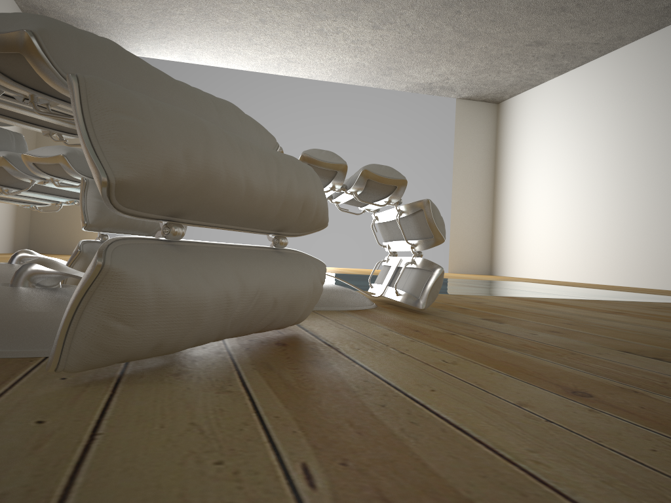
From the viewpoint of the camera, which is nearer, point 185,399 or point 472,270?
point 185,399

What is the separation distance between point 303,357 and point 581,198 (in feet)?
20.8

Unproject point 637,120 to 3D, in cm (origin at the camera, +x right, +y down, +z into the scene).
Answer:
(297, -111, 570)

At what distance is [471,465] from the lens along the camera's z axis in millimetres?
395

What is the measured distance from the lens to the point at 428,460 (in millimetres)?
401

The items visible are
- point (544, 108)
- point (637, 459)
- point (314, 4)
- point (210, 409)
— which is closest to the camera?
point (637, 459)

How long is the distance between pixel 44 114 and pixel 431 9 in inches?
203

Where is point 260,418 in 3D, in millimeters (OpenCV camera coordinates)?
(-62, 152, 481)

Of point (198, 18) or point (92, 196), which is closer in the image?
point (92, 196)

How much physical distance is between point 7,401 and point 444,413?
38 centimetres

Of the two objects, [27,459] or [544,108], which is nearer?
[27,459]

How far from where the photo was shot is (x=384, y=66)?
22.8 ft

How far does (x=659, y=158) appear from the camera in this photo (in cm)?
541

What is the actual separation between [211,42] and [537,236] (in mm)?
4503

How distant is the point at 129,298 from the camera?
551 mm

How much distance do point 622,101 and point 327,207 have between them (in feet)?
19.2

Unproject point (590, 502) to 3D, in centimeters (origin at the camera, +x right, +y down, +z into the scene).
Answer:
(15, 16, 34)

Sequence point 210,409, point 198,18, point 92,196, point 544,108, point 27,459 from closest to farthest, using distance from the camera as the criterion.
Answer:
point 27,459 < point 210,409 < point 92,196 < point 198,18 < point 544,108

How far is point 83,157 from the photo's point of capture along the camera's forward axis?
5.00 feet

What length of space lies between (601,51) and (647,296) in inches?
142

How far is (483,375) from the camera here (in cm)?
72

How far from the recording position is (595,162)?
6244 mm

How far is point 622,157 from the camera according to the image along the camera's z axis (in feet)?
19.2
